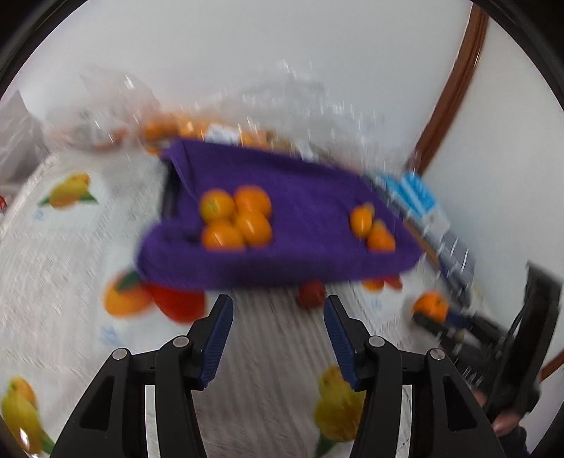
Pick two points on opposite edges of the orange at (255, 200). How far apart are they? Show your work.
Real size: about 3.9 cm
Endpoints: (233, 195), (271, 204)
Size in pixels = sqrt((271 - 233)^2 + (204 - 195)^2) = 39 px
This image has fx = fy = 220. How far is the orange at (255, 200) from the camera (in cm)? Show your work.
Depth = focal length * real size / size in pixels = 220 * 3.9 / 39 = 22.0 cm
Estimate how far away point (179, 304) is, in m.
0.139
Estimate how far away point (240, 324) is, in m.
0.149
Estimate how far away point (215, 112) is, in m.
0.339
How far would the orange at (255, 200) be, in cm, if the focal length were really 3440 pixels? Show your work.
Depth = focal length * real size / size in pixels = 3440 * 3.9 / 39 = 344.0 cm
